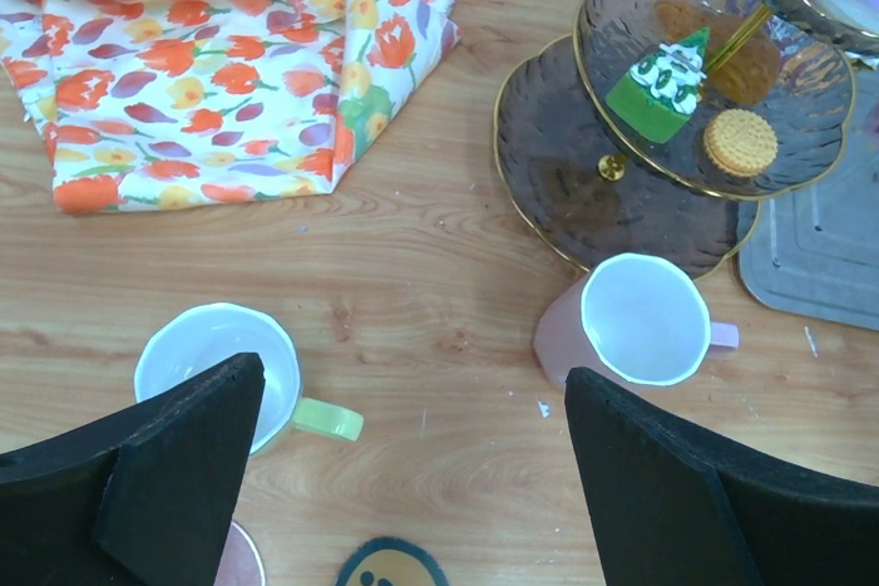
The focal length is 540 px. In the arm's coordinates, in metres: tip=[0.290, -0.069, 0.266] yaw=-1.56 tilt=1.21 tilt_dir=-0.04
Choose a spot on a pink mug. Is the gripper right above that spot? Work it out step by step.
Pink mug: pixel (626, 326)
Spot straight below the gripper: (366, 447)
Offset right in the picture ≈ 0.170 m
Offset up in the picture ≈ 0.080 m
Picture right, in the arm's axes = (cos(yaw), sin(yaw)) = (cos(-1.56), sin(-1.56)) = (0.011, -1.000)
Picture up, in the arm's axes = (-sin(yaw), cos(yaw)) = (1.000, 0.011)
Move = offset right · picture right + offset up · picture up = 0.170 · (0.011, -1.000) + 0.080 · (1.000, 0.011) = (0.082, -0.169) m
New position = tip + move = (0.290, -0.069) + (0.082, -0.169) = (0.372, -0.238) m
Length of the move = √(0.082² + (-0.169)²) = 0.188 m
Lined up (within 0.02 m)? 0.188 ≥ 0.02, so no
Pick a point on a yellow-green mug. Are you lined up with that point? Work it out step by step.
Yellow-green mug: pixel (220, 331)
Spot straight below the gripper: (366, 447)
Offset right in the picture ≈ -0.087 m
Offset up in the picture ≈ 0.049 m
Picture right, in the arm's axes = (cos(yaw), sin(yaw)) = (cos(-1.56), sin(-1.56)) = (0.011, -1.000)
Picture up, in the arm's axes = (-sin(yaw), cos(yaw)) = (1.000, 0.011)
Move = offset right · picture right + offset up · picture up = -0.087 · (0.011, -1.000) + 0.049 · (1.000, 0.011) = (0.048, 0.088) m
New position = tip + move = (0.290, -0.069) + (0.048, 0.088) = (0.338, 0.019) m
Length of the move = √(0.048² + 0.088²) = 0.100 m
Lined up (within 0.02 m)? 0.100 ≥ 0.02, so no
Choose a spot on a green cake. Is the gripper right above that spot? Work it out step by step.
Green cake: pixel (651, 99)
Spot straight below the gripper: (366, 447)
Offset right in the picture ≈ 0.155 m
Offset up in the picture ≈ 0.198 m
Picture right, in the arm's axes = (cos(yaw), sin(yaw)) = (cos(-1.56), sin(-1.56)) = (0.011, -1.000)
Picture up, in the arm's axes = (-sin(yaw), cos(yaw)) = (1.000, 0.011)
Move = offset right · picture right + offset up · picture up = 0.155 · (0.011, -1.000) + 0.198 · (1.000, 0.011) = (0.200, -0.153) m
New position = tip + move = (0.290, -0.069) + (0.200, -0.153) = (0.490, -0.222) m
Length of the move = √(0.200² + (-0.153)²) = 0.252 m
Lined up (within 0.02 m)? 0.252 ≥ 0.02, so no
